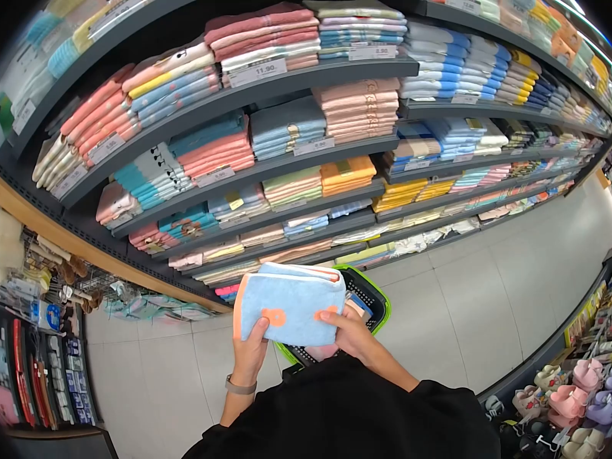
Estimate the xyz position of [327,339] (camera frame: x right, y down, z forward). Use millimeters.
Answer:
(37, 188, 371)

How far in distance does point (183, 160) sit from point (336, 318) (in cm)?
47.1

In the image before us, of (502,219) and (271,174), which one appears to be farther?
(502,219)

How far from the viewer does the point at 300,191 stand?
702 millimetres

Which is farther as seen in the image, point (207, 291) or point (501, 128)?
point (207, 291)

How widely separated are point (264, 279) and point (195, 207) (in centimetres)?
40.7

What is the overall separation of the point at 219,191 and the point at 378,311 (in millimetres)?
917

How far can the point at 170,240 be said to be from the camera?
0.717 m

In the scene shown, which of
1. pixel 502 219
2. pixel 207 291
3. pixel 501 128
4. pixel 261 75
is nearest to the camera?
pixel 261 75

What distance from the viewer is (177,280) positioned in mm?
925

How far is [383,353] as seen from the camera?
35.5cm

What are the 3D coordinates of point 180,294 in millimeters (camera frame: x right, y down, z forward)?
(-598, 298, 968)

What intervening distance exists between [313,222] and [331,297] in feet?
1.687

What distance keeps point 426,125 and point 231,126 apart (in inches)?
25.69

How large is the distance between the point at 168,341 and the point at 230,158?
1.572m

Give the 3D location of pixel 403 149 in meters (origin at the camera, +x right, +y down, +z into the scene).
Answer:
(0.295, -0.249, 0.645)

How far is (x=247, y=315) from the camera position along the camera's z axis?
13.99 inches

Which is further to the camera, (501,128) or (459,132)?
(501,128)

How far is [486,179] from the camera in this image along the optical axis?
2.930 feet

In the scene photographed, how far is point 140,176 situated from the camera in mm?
460

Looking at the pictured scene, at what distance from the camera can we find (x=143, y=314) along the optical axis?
0.974 m

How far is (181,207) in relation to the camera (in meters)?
0.648

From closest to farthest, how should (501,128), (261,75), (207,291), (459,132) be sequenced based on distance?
(261,75), (459,132), (501,128), (207,291)
